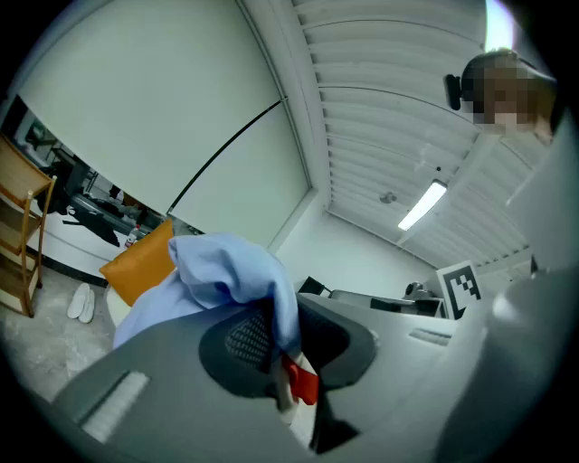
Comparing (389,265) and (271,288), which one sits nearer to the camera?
(271,288)

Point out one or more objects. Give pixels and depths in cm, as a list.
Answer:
- blue cloth (227,272): 8.4 cm

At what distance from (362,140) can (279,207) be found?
1.582m

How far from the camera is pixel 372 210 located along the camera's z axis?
8.359ft

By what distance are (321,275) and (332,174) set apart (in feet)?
6.845

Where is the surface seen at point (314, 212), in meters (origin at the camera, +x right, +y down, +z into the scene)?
(0.562, -0.396, 2.885)

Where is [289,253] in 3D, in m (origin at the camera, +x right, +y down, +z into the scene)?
(0.019, 0.481, 2.796)

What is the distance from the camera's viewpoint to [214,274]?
8.3 cm

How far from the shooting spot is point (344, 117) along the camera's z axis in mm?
1383

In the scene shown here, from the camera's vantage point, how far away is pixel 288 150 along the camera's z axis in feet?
5.814

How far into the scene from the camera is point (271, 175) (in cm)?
176.1

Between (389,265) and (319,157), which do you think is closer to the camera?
(319,157)

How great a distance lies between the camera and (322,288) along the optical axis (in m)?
2.458

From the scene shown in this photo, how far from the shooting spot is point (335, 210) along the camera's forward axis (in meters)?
3.209

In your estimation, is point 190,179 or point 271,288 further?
point 190,179

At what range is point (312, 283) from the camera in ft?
8.645

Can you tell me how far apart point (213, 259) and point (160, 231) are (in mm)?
921

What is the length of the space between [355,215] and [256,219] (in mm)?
2337
